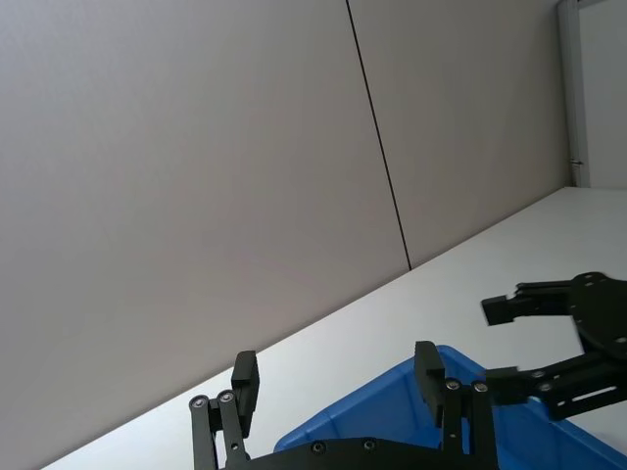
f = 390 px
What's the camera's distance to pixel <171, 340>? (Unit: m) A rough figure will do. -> 0.51 m
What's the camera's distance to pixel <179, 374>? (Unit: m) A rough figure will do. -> 0.52 m
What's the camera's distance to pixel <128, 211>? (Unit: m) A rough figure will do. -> 0.46 m
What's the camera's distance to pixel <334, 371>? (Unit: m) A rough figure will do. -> 0.48 m
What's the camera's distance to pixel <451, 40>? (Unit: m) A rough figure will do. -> 0.63 m
